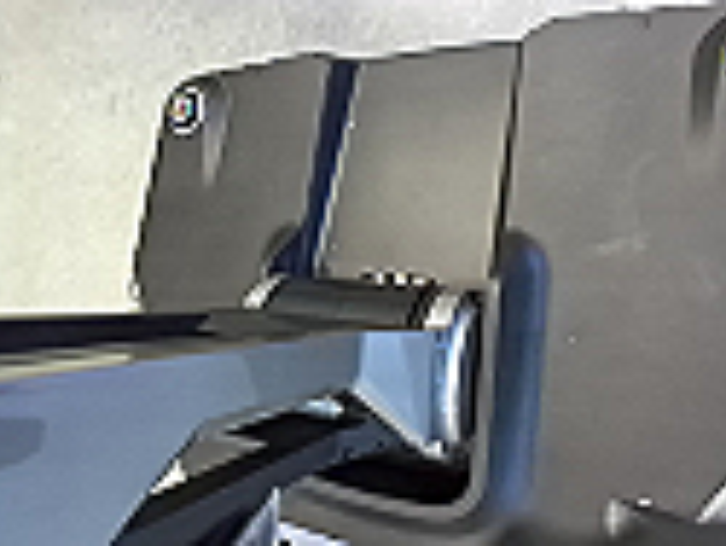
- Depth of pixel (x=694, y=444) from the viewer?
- Roughly 33.6 cm.
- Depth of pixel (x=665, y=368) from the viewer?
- Roughly 35.1 cm.
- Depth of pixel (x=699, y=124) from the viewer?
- Roughly 36.9 cm.
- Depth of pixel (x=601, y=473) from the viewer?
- Roughly 35.3 cm.
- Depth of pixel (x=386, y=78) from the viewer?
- Roughly 55.1 cm.
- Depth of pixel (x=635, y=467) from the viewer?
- Roughly 34.6 cm.
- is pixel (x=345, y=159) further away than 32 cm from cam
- yes
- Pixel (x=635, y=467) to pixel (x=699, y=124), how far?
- They're about 24.4 cm apart.
